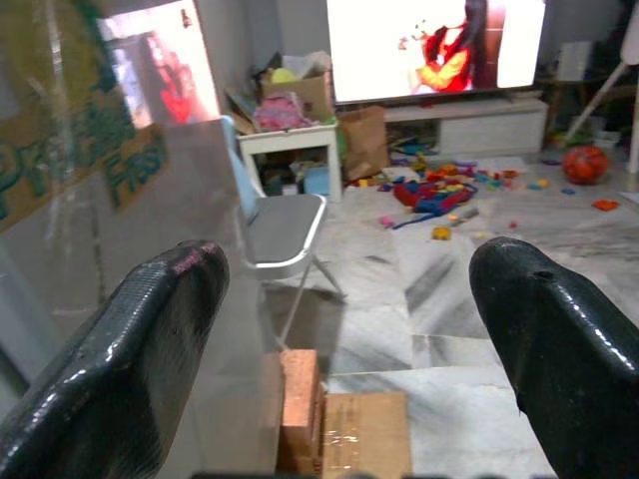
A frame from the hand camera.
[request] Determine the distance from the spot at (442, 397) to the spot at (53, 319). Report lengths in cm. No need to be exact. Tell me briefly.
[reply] Going straight from the spot at (442, 397) to the spot at (53, 319) covers 94 cm.
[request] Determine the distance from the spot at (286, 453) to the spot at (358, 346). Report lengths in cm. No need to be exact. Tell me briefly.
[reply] Going straight from the spot at (286, 453) to the spot at (358, 346) covers 40 cm.
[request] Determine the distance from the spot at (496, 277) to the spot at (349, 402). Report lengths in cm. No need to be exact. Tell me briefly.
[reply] Going straight from the spot at (496, 277) to the spot at (349, 402) covers 100 cm.
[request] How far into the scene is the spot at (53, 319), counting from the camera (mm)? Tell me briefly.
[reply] The estimated depth of the spot at (53, 319) from the camera is 271 mm.
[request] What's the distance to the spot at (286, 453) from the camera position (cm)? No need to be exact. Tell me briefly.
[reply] Measured from the camera, the spot at (286, 453) is 83 cm away.
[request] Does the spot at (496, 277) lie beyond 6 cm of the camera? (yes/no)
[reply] yes
